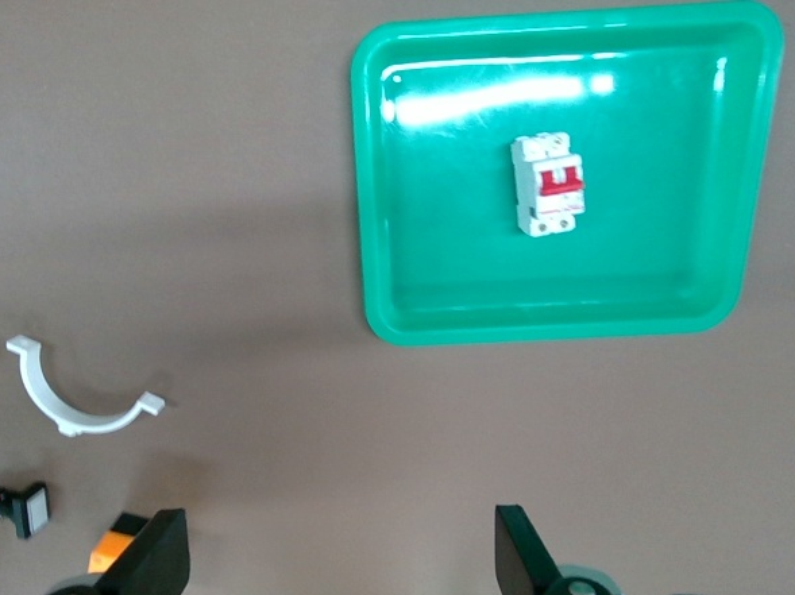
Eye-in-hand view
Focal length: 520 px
**The green tray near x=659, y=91 closer than 0.8 m to the fingertips?**
yep

